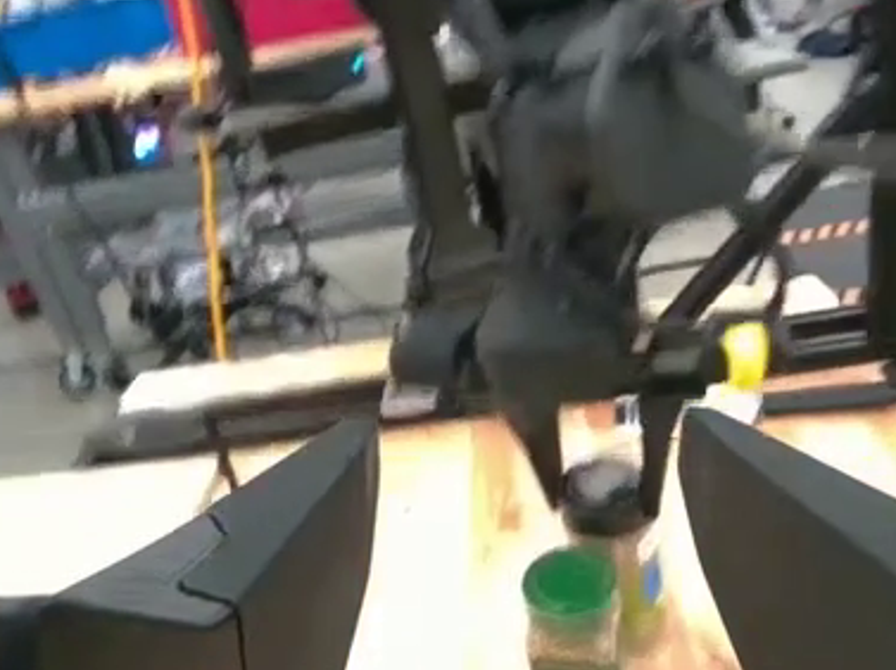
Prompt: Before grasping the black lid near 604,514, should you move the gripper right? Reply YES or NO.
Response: YES

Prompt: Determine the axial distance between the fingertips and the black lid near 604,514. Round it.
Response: Looks like 22cm.

